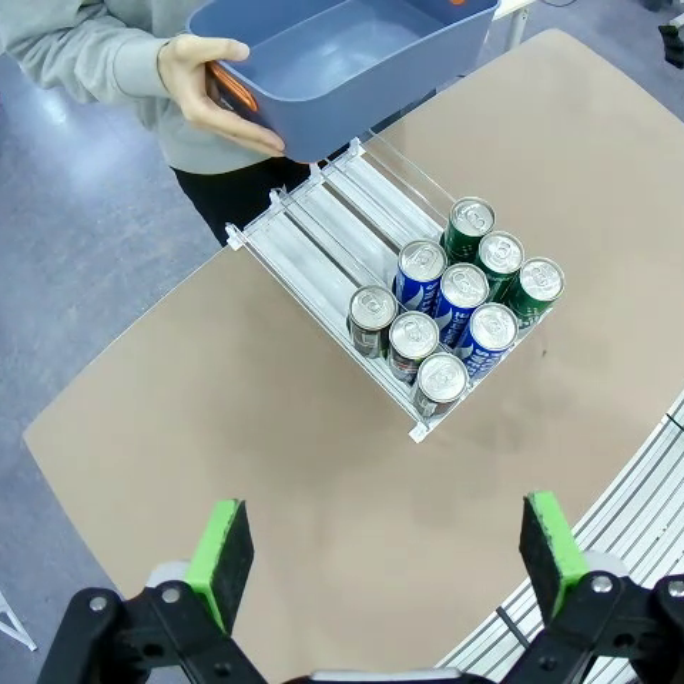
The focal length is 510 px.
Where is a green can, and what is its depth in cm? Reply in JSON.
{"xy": [537, 285], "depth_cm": 53.2}
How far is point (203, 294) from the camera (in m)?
0.669
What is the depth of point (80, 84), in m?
0.450
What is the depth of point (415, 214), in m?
0.705
